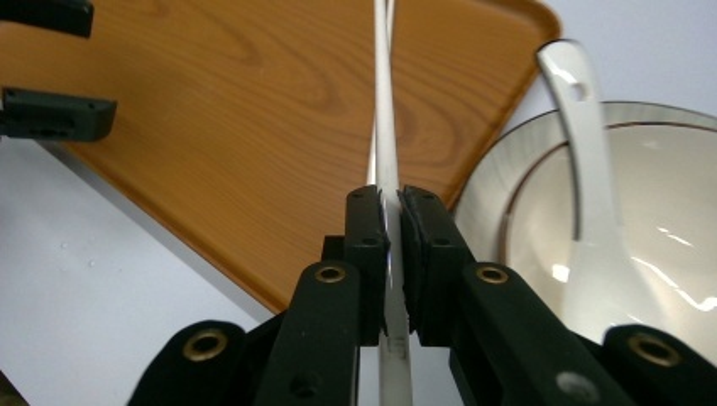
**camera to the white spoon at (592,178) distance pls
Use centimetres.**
12.5 cm.

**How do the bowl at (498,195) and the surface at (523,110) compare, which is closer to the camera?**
The bowl at (498,195).

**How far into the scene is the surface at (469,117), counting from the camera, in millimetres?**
221 mm.

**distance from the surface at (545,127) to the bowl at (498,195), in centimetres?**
4.5 cm.

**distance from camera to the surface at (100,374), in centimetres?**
17.1 cm.

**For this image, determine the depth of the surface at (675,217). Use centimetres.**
14.6 cm.

